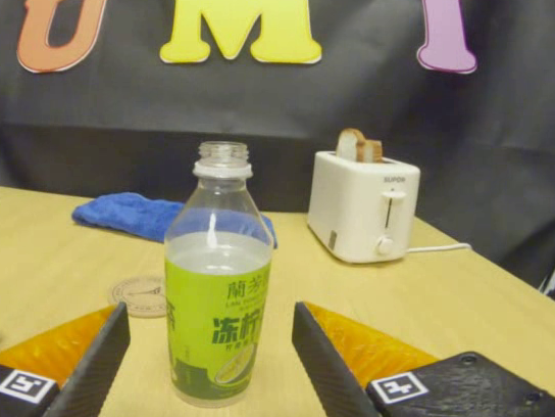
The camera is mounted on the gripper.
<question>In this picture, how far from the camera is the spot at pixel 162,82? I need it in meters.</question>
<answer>0.600 m.</answer>
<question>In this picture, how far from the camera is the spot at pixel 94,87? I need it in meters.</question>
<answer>0.598 m.</answer>
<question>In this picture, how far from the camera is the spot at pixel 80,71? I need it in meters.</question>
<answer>0.588 m.</answer>
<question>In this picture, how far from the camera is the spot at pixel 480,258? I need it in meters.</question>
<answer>0.487 m.</answer>
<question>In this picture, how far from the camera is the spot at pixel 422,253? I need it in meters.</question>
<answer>0.515 m.</answer>
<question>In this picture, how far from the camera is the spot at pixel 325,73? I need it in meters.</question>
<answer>0.592 m.</answer>
